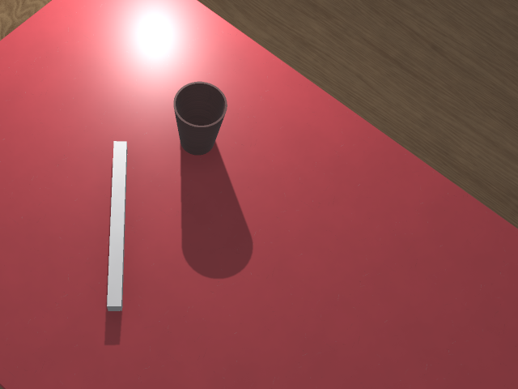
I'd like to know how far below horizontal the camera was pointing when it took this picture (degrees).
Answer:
64
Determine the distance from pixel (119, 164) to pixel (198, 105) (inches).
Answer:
6
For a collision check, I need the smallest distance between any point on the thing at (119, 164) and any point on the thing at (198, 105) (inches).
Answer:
3
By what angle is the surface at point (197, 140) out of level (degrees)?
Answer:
83
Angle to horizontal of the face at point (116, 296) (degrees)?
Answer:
0
